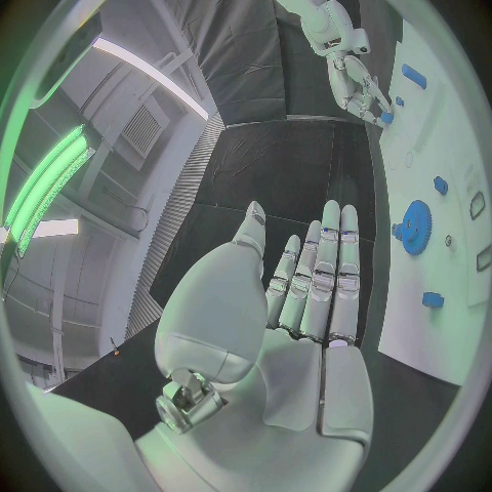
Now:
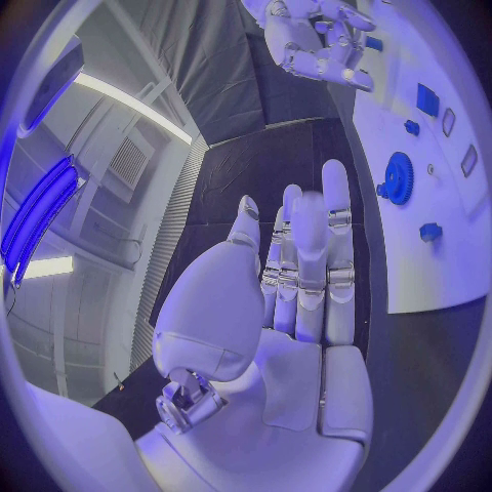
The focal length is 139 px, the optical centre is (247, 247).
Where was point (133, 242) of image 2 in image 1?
[140, 210]
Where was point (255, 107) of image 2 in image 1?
[278, 95]
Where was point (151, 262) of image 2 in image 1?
[156, 234]
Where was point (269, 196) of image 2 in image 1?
[282, 190]
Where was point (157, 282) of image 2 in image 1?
[160, 254]
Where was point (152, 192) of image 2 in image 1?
[163, 163]
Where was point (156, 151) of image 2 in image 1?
[171, 122]
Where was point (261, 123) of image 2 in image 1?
[282, 112]
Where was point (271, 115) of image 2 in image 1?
[293, 106]
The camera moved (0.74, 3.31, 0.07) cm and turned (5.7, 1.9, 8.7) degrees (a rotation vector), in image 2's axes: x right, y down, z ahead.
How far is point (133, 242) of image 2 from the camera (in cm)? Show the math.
Match in image 1: (140, 210)
Lens distortion: too large to triangulate
Depth: about 141.8 cm
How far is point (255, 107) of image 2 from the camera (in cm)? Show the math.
Match in image 1: (278, 95)
Lens distortion: too large to triangulate
Depth: about 92.2 cm
